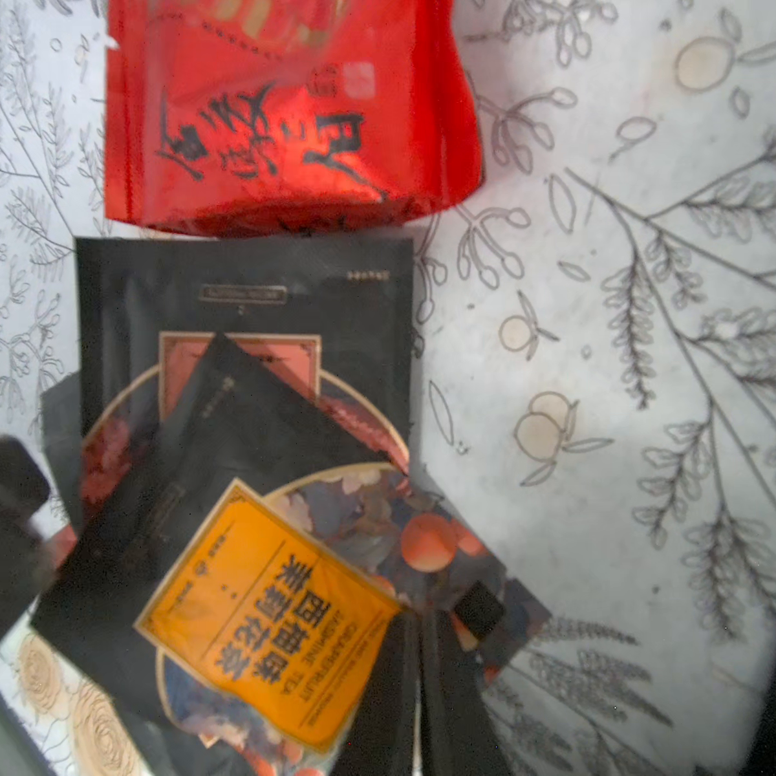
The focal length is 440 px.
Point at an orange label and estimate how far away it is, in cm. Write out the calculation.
Location: (262, 612)
Edges: (227, 690), (325, 550)
Apparent span = √((325 - 227)² + (690 - 550)²) = 171 px
Actual span ≈ 3.7 cm
Distance from the camera = focal length × actual span / apparent span = 440 × 3.7 / 171 = 9.5 cm
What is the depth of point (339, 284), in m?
0.098
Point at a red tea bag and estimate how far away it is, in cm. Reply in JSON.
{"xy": [291, 114], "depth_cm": 8.3}
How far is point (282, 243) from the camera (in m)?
0.100
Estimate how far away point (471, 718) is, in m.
0.065
